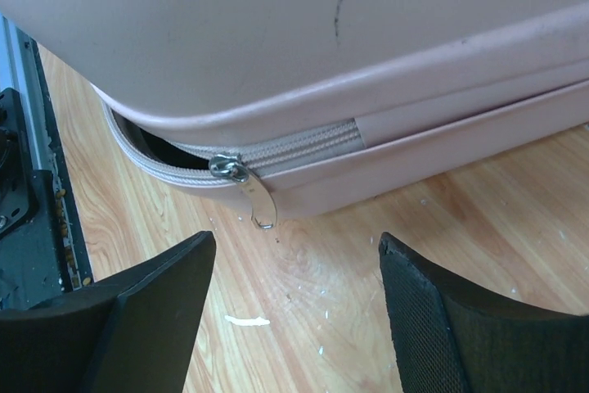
<question>Ranking the objects by how close they appear to the image's bottom edge, closest first, does the luggage at (291, 106) rank above the small white scrap at (244, 322)?</question>
<answer>no</answer>
<question>If pixel size alone were used to judge real size, would that method overestimate or underestimate the small white scrap at (244, 322) relative to the luggage at (291, 106)?</question>
<answer>underestimate</answer>
